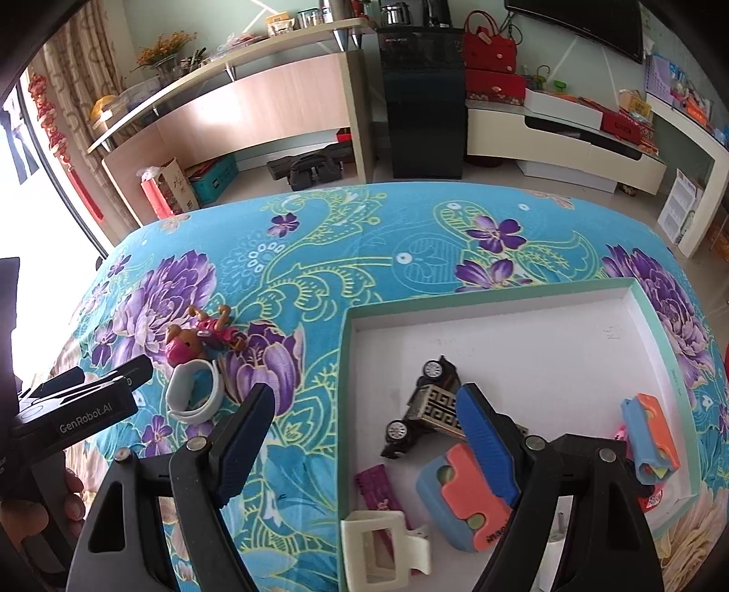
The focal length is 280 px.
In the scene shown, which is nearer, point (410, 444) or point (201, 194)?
point (410, 444)

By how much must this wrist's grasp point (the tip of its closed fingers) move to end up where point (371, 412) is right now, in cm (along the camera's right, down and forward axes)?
(0.4, 3.4, 6.0)

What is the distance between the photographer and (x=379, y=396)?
195mm

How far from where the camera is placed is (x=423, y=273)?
0.255 metres

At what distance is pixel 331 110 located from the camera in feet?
3.468

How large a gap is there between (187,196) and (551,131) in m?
1.834

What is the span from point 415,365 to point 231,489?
0.532 ft

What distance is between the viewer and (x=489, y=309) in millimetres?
212

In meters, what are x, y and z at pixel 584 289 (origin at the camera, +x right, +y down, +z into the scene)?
(0.200, -0.021, 0.194)

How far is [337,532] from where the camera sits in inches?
5.55

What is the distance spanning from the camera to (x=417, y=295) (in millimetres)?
243

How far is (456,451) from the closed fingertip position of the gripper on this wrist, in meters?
0.073

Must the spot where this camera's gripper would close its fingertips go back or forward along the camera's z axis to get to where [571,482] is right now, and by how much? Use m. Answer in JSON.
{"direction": "back", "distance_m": 0.075}

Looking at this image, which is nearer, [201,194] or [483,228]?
[483,228]

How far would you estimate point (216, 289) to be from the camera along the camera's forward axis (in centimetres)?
28.4

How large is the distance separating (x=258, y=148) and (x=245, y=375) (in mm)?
1679

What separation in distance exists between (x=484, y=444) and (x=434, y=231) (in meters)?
0.242

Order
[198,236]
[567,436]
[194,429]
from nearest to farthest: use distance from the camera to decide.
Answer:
[567,436], [194,429], [198,236]

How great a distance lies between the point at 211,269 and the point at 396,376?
259mm

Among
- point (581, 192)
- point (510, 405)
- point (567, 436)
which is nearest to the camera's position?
point (567, 436)

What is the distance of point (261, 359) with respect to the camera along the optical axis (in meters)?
0.232

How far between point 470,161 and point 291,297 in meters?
1.287

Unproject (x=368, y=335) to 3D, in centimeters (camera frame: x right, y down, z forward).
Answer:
(0.4, 1.8, 22.5)

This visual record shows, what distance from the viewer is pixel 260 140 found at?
1196 mm

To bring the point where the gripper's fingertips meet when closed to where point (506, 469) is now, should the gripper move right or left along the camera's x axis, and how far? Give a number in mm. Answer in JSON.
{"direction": "right", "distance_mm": 41}

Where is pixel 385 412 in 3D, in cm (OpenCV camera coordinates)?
(1.6, 7.0, 18.7)

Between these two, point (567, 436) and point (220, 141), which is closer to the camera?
point (567, 436)
